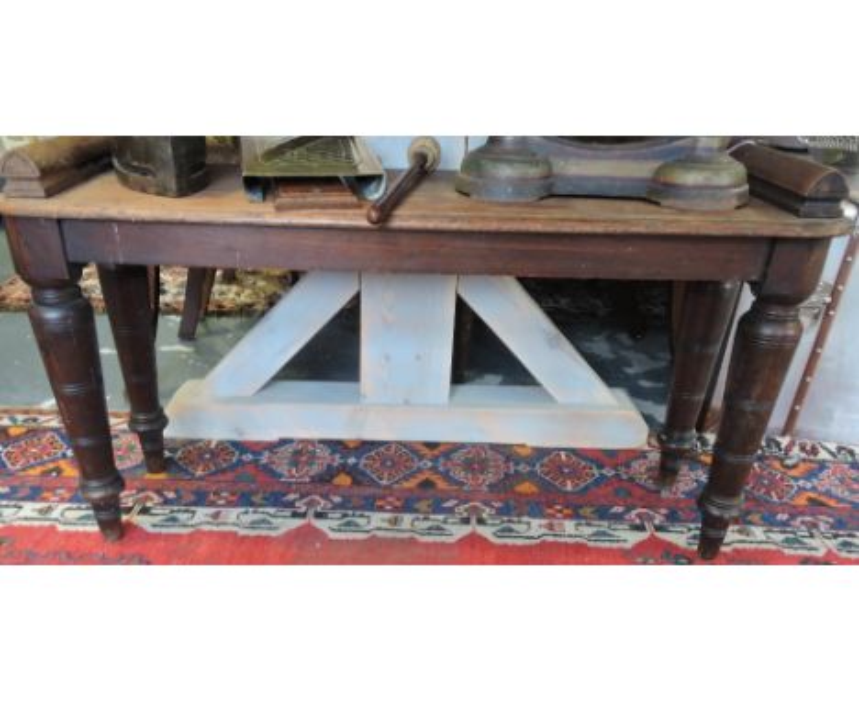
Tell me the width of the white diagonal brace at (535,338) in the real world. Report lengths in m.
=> 0.10 metres
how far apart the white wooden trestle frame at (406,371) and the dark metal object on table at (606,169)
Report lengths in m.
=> 0.71 metres
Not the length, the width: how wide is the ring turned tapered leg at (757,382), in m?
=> 0.08 metres
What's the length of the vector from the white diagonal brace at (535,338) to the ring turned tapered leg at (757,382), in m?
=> 0.59 metres
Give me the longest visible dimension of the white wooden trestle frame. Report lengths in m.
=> 0.91 metres
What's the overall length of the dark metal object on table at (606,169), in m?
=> 0.41 metres
